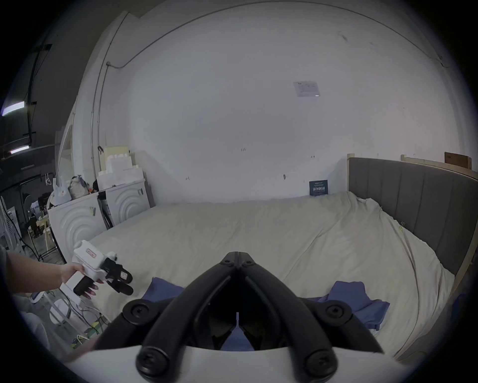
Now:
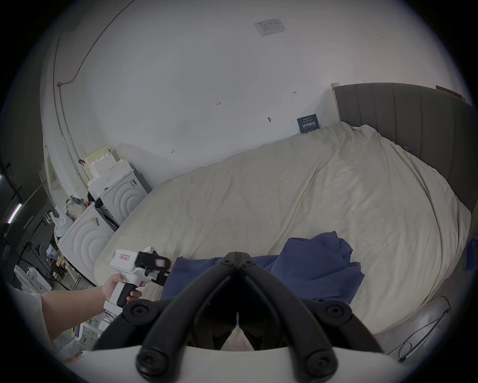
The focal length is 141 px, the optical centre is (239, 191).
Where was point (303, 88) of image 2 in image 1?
[321, 154]
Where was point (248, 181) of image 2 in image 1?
[253, 231]
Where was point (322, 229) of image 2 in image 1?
[313, 288]
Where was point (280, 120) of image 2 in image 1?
[294, 179]
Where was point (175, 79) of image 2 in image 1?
[211, 112]
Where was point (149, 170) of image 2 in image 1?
[159, 187]
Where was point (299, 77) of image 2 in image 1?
[320, 143]
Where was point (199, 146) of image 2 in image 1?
[214, 183]
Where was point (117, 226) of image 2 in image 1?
[111, 225]
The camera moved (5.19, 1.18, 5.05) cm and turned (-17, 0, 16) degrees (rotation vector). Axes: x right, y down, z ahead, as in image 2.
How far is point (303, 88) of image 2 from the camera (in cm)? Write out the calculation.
Match in image 1: (321, 154)
Lens distortion: too large to triangulate
Estimated depth ≈ 84.8 cm
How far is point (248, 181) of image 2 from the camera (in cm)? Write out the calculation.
Match in image 1: (253, 231)
Lens distortion: small
Corrected for the turn = (253, 231) rotated by (17, 0, -16) degrees = (257, 183)
Shift in x = 257 − 248 = 9 px, too small to triangulate
Estimated depth ≈ 64.7 cm
